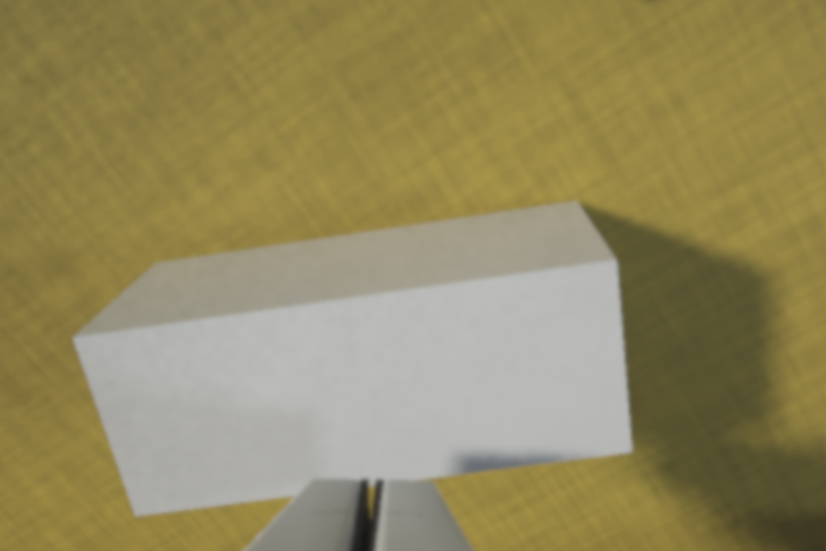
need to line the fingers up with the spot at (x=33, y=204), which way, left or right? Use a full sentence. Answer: The spot at (x=33, y=204) lies to the gripper's left.
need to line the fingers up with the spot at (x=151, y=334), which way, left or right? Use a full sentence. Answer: The spot at (x=151, y=334) lies to the gripper's left.
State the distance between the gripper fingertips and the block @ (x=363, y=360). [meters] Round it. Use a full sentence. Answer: The block @ (x=363, y=360) sits 0.02 m from the gripper's fingertips.
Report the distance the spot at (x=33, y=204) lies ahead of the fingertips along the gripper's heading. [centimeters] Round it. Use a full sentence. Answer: The remaining forward travel before the fingers are even with the spot at (x=33, y=204) is 5 cm.
